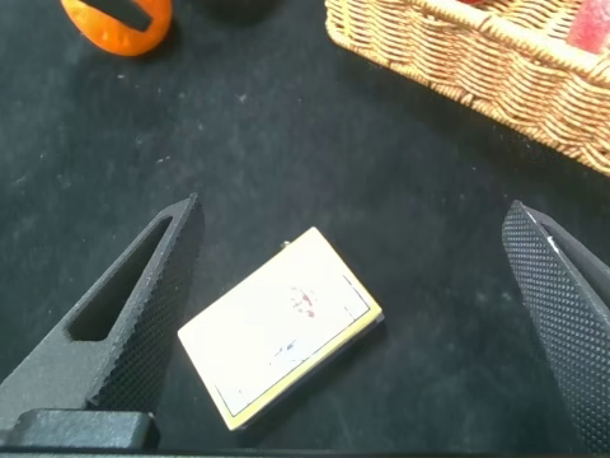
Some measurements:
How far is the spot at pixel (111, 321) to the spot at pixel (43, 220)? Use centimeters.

27

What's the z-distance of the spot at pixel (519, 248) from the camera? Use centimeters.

12

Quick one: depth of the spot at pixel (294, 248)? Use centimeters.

23

